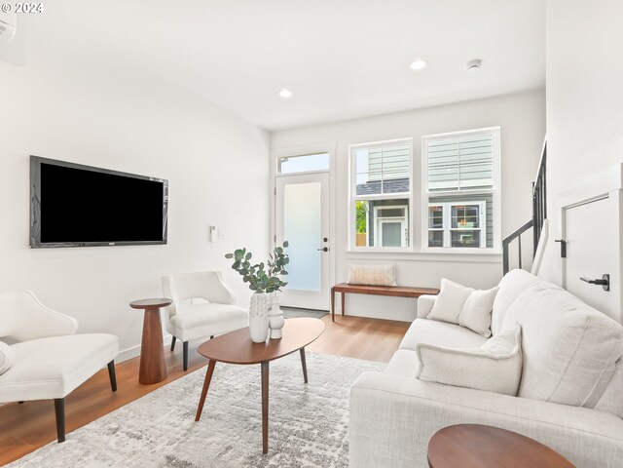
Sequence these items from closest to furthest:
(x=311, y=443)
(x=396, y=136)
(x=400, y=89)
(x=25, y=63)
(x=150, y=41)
(x=311, y=443) → (x=25, y=63) → (x=150, y=41) → (x=400, y=89) → (x=396, y=136)

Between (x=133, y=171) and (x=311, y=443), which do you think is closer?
(x=311, y=443)

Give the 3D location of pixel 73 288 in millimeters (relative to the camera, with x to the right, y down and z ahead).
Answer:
(-1879, 426, 2650)

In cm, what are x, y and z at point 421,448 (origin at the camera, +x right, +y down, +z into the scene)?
(35, 67, 105)

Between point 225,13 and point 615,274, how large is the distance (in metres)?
2.74

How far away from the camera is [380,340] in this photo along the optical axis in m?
3.57

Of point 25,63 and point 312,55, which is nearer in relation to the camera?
point 25,63

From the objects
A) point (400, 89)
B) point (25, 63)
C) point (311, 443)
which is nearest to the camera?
point (311, 443)

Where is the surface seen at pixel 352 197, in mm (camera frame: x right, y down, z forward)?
(589, -519, 4777)

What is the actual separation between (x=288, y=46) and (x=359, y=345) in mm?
2879

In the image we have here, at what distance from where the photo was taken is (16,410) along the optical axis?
214 centimetres

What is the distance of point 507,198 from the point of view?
3.90 metres

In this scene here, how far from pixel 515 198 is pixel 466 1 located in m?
2.32

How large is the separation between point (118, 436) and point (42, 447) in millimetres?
357

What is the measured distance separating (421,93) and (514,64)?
36.6 inches

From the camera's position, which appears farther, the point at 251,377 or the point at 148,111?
the point at 148,111

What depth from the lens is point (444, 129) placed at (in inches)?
165

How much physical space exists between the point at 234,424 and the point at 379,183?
11.6 ft

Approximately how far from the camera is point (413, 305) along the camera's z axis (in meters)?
4.31

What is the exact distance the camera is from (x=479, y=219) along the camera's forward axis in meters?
4.09

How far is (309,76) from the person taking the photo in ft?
11.3

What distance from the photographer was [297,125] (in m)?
4.95

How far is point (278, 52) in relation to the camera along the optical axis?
9.78 ft
